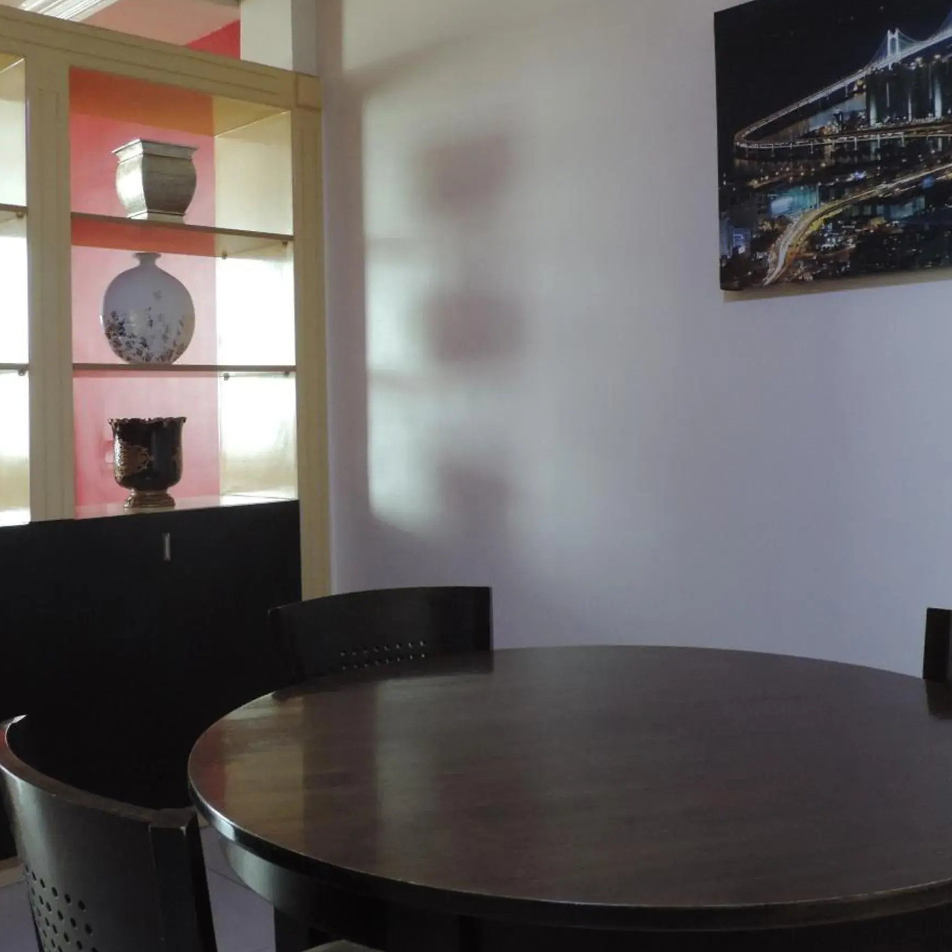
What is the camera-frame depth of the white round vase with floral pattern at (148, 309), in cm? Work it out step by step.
Edges: (147, 252), (147, 365)
Actual span across the view ≈ 32.2 cm
Span in pixels = 365 − 252 = 113 px
Focal length ≈ 1150 px
Depth = focal length × actual span / span in pixels = 1150 × 32.2 / 113 = 327.7 cm
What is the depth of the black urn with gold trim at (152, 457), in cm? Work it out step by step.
Edges: (148, 417), (148, 508)
Actual span across the view ≈ 26.3 cm
Span in pixels = 508 − 417 = 91 px
Depth = focal length × actual span / span in pixels = 1150 × 26.3 / 91 = 332.4 cm
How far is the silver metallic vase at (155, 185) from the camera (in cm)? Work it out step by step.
Edges: (114, 180), (197, 180)
Actual span across the view ≈ 23.7 cm
Span in pixels = 197 − 114 = 83 px
Depth = focal length × actual span / span in pixels = 1150 × 23.7 / 83 = 328.4 cm
